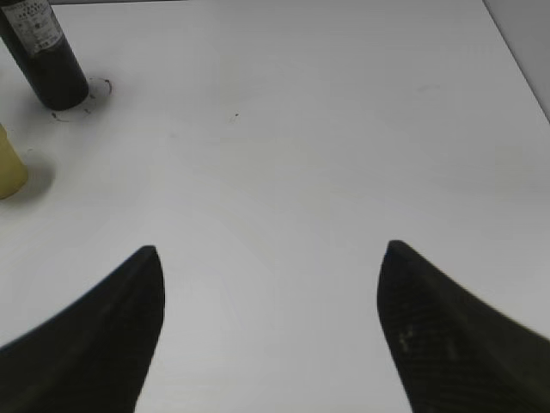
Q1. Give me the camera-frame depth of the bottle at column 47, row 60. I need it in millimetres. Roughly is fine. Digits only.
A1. 423

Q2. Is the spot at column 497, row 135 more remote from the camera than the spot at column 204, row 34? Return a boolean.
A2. false

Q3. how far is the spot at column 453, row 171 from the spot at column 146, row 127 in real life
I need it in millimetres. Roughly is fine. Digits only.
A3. 327

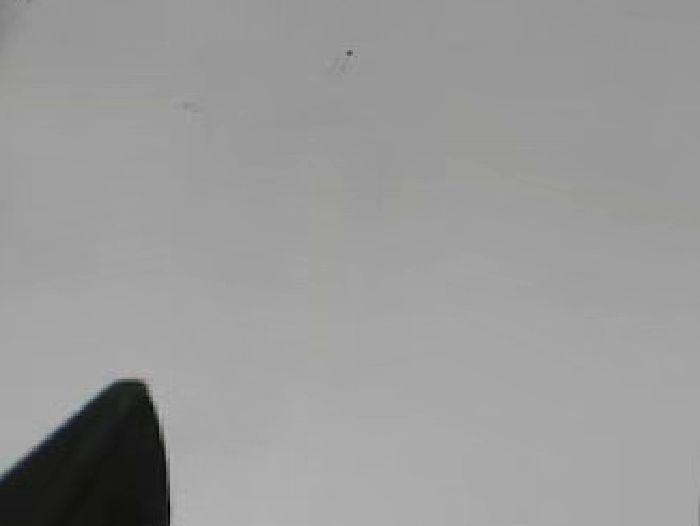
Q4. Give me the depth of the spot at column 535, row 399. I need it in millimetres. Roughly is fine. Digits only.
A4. 368

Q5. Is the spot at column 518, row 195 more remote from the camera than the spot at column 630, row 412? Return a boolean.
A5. true

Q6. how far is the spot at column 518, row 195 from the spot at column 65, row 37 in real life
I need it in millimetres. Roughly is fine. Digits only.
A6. 228

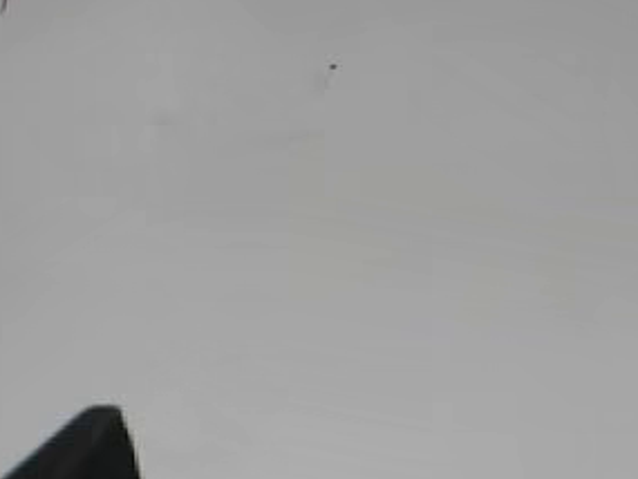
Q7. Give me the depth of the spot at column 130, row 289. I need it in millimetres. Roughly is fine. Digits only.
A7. 421

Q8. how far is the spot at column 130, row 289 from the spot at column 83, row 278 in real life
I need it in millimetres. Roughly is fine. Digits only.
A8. 20

